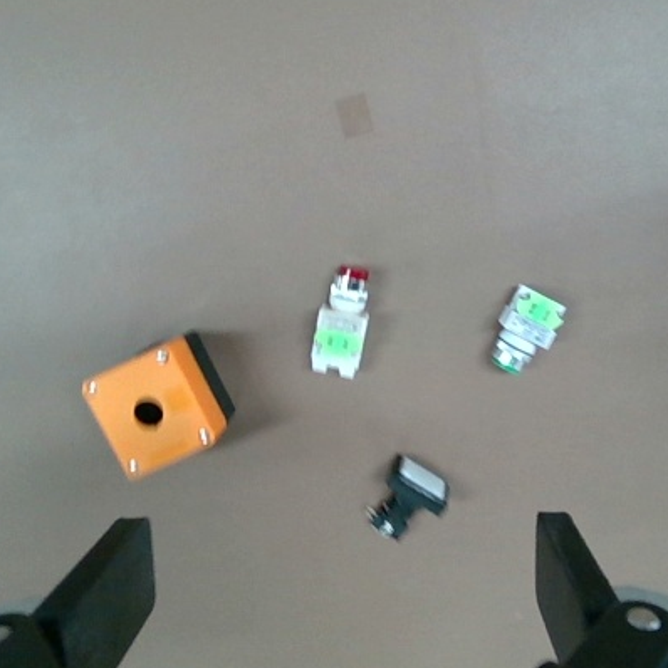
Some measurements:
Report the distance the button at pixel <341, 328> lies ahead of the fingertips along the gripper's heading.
Something like 32.3 centimeters.
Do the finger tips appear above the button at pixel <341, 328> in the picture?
No.
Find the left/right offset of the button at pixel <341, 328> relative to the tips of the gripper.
Roughly 2.6 centimeters left.
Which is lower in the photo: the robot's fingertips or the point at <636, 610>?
The point at <636, 610> is lower in the photo.
